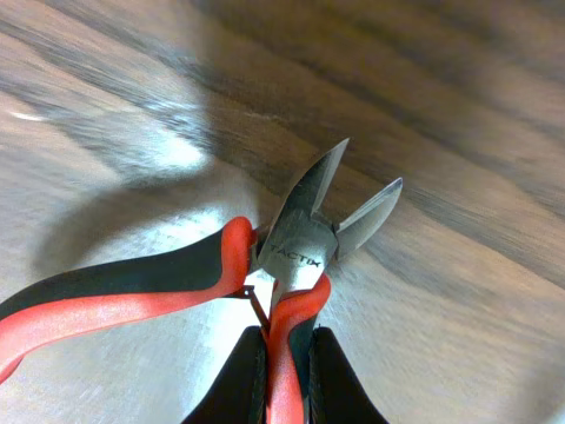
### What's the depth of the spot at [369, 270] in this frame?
I'd estimate 0.105 m.

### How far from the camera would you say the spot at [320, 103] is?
I'd say 0.084 m.

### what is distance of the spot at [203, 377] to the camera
The spot at [203, 377] sits about 0.130 m away.

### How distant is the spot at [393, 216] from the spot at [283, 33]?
About 0.050 m, straight-line.

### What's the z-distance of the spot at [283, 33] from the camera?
It's about 0.077 m away.

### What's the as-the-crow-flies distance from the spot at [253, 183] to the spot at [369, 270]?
I get 0.040 m.

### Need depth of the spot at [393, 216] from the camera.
Roughly 0.096 m from the viewpoint.

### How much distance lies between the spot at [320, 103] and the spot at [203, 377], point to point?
Best guess: 0.099 m.

